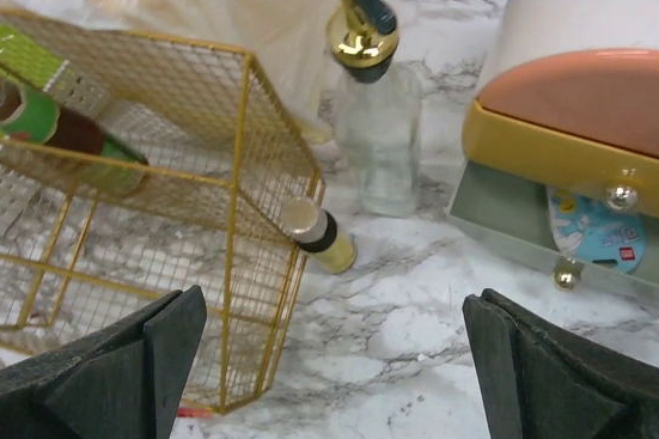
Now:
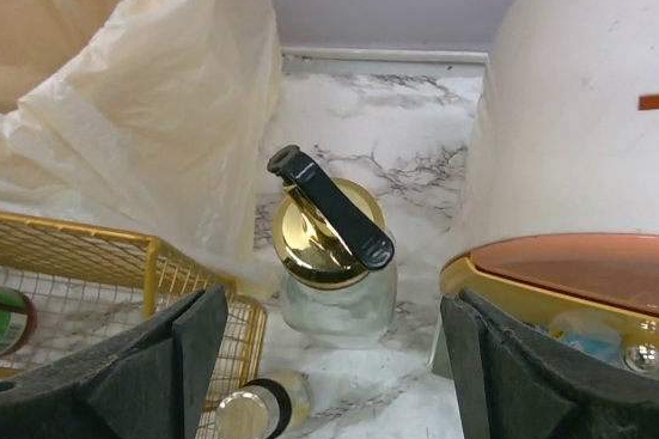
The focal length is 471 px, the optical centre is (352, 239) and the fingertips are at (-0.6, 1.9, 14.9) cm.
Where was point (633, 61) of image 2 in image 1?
out of view
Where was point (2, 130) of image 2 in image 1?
out of view
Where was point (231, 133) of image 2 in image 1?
[304, 16]
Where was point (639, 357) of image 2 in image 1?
[616, 196]
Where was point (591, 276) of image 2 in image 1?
[575, 105]
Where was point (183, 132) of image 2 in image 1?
[269, 5]
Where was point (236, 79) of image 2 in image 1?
out of view
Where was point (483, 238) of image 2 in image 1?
[492, 77]
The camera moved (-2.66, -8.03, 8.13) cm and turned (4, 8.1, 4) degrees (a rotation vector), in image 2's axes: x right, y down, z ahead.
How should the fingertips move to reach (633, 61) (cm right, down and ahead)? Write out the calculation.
Same point in image 1: out of view, so can't triangulate
Depth by eye ≈ 19.2 cm
Right of the camera ≈ 11.6 cm
Down from the camera ≈ -7.4 cm
From the fingertips = (right, down, depth) − fingertips = (11.6, -7.4, 19.2) − (-0.6, 1.9, 14.9) = (12.2, -9.3, 4.3) cm
Between the fingers? no
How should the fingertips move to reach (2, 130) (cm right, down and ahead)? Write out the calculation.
Same point in image 1: out of view, so can't triangulate
Depth by eye ≈ 17.5 cm
Right of the camera ≈ -13.2 cm
Down from the camera ≈ -4.1 cm
From the fingertips = (right, down, depth) − fingertips = (-13.2, -4.1, 17.5) − (-0.6, 1.9, 14.9) = (-12.6, -6.0, 2.6) cm
Between the fingers? no
